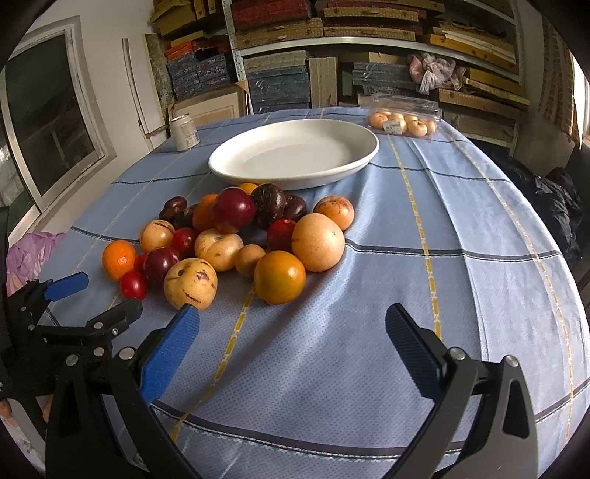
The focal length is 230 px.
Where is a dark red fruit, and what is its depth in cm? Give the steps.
Pixel: (234, 208)
Edge pixels: (215, 227), (248, 195)
Size in the image = sqrt((248 - 215)^2 + (227 - 195)^2) = 46 px
Physical size ≈ 4.0 cm
Depth = focal length * physical size / size in the image = 230 * 4.0 / 46 = 20.0 cm
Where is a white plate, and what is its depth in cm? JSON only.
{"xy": [295, 153], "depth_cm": 35.3}
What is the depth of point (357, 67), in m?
0.985
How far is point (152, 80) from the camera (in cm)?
109.1
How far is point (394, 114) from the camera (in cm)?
42.1
